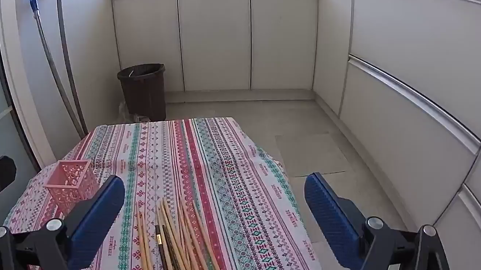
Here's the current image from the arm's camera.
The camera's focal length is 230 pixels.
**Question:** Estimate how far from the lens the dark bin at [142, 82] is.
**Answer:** 106.4 cm

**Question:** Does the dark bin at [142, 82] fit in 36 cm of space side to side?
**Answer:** Yes

